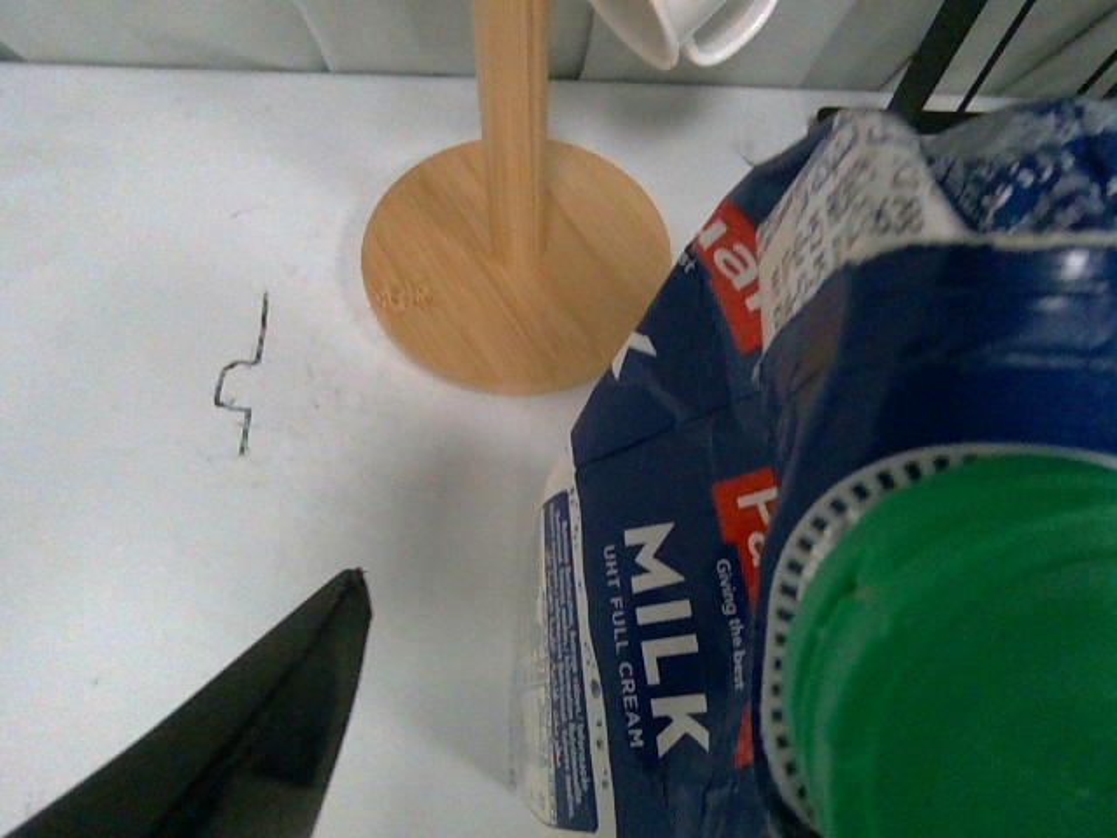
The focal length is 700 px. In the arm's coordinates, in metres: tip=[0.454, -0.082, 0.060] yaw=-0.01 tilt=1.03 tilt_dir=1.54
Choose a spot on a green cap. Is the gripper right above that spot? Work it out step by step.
Green cap: pixel (952, 664)
Where the gripper would land: (596, 624)
Error right in the image: about 0.010 m
Error up in the image: about -0.023 m
Image right, in the arm's axes = (cos(yaw), sin(yaw)) = (cos(-0.01), sin(-0.01)) = (1.000, -0.010)
Image up, in the arm's axes = (-sin(yaw), cos(yaw)) = (0.010, 1.000)
Move = error right * image right + error up * image up = 0.010 * (1.000, -0.010) + (-0.023) * (0.010, 1.000) = (0.010, -0.023) m
Target = tip + move = (0.454, -0.082) + (0.010, -0.023) = (0.464, -0.105) m
Distance to move = sqrt(0.010^2 + (-0.023)^2) = 0.025 m
Lined up (within 0.02 m)? 0.025 >= 0.02, so no
